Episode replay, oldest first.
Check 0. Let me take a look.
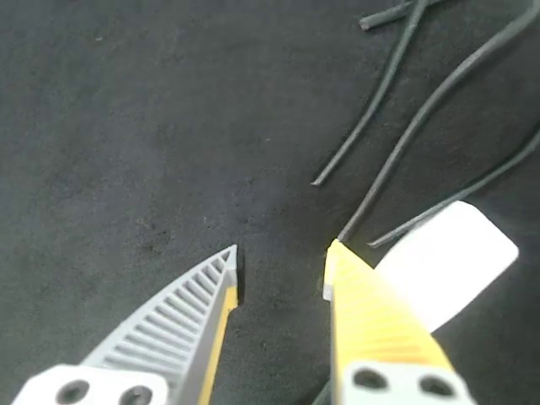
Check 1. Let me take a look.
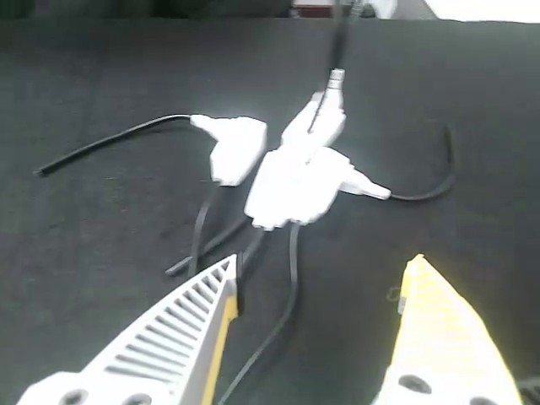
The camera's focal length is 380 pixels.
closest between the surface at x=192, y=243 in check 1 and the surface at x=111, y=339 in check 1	The surface at x=111, y=339 in check 1
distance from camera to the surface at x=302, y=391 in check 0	17.0 centimeters
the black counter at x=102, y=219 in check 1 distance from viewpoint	26.0 centimeters
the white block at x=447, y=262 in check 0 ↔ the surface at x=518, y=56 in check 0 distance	8.4 centimeters
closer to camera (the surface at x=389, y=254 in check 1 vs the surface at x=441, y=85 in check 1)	The surface at x=389, y=254 in check 1
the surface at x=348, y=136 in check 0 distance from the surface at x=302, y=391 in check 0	11.2 centimeters
